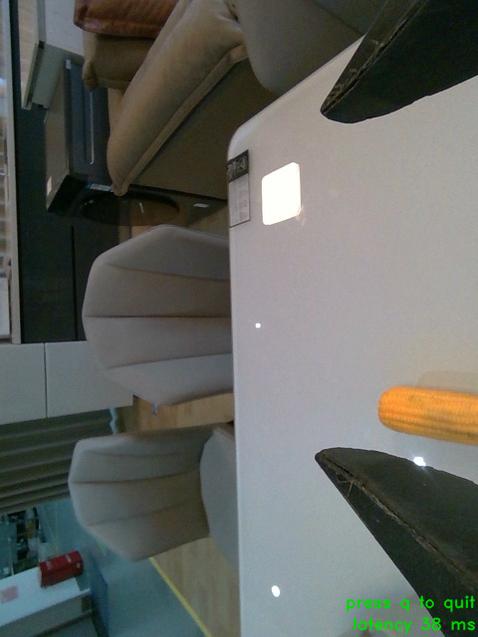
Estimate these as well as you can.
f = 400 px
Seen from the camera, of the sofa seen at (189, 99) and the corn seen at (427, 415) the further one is the sofa.
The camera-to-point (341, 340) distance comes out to 57.5 cm.
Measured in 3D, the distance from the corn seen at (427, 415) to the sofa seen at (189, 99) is 113.6 cm.
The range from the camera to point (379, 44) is 7.6 cm.
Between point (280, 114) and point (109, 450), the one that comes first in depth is point (280, 114).
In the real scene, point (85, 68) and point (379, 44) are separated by 176.1 cm, point to point.
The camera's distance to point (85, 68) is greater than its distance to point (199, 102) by 28.6 cm.
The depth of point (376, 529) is 7.6 cm.
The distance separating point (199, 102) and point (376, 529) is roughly 131.4 cm.
